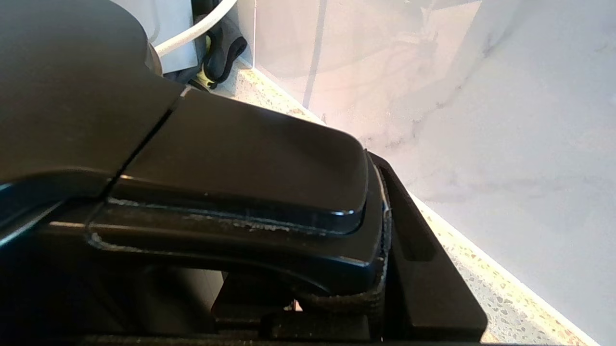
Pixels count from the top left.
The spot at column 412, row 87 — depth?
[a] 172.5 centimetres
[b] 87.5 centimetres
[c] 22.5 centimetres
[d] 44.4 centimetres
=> [c] 22.5 centimetres
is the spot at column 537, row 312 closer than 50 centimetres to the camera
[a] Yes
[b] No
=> [a] Yes
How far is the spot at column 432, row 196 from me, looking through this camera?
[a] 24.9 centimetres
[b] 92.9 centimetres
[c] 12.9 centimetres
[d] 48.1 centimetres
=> [a] 24.9 centimetres
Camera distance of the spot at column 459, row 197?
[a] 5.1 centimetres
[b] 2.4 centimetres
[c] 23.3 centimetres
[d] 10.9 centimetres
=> [c] 23.3 centimetres
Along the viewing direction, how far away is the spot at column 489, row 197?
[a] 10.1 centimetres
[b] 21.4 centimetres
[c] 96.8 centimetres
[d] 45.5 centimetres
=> [b] 21.4 centimetres
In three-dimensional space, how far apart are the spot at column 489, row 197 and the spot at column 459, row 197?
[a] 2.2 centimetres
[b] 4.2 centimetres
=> [a] 2.2 centimetres
